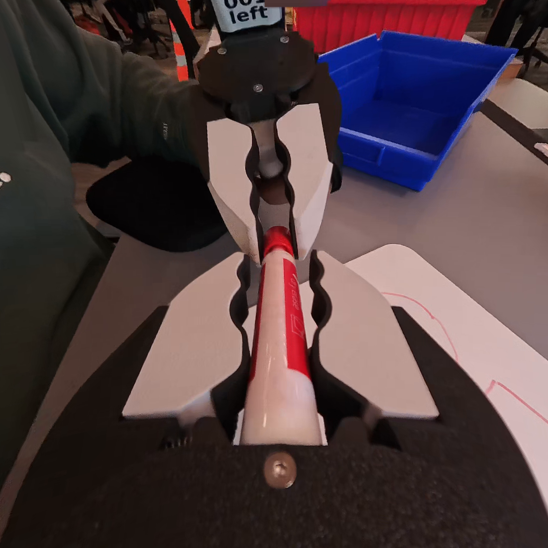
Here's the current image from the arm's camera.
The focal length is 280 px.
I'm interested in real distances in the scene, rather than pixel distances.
**how far apart point (x=219, y=76) and point (x=147, y=258)**
17.7 centimetres

**Tell me if point (x=296, y=381) is beyond 3 centimetres from the camera. Yes or no?**
yes

**Would point (x=147, y=258) be farther from the viewpoint than point (x=219, y=76)? Yes or no?**
yes

**What's the depth of point (x=230, y=122) in this frame?**
16.8 centimetres

**Please tell me whether point (x=415, y=340) or point (x=356, y=224) is farther from the camera.**
point (x=356, y=224)

**I want to know how far point (x=137, y=20) is from the camera.**
362.7 centimetres

**From point (x=137, y=20), how far is point (x=230, y=122)?**
497.9 centimetres

**What distance is there between point (x=415, y=340) and point (x=356, y=224)?**
24.9 centimetres

